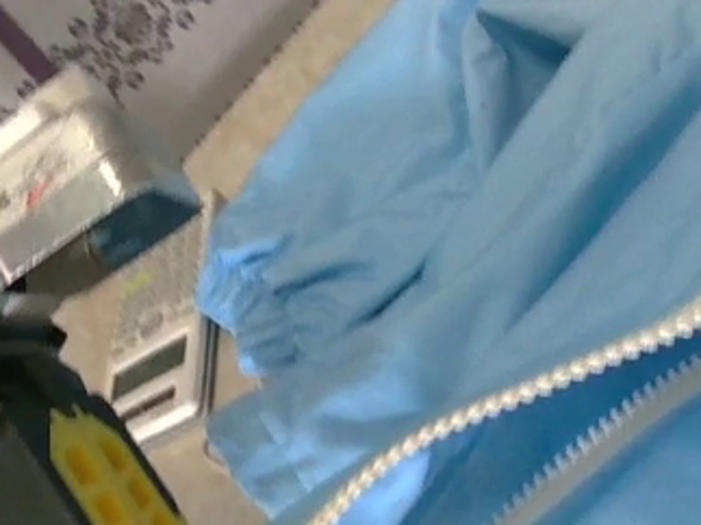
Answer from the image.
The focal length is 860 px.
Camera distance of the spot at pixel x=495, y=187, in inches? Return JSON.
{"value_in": 14.6}
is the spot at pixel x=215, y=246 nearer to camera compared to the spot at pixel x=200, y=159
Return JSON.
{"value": true}
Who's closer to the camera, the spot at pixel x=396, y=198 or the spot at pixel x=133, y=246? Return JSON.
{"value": "spot at pixel x=133, y=246"}
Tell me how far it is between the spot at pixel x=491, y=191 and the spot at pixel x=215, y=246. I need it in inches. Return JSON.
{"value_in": 6.4}
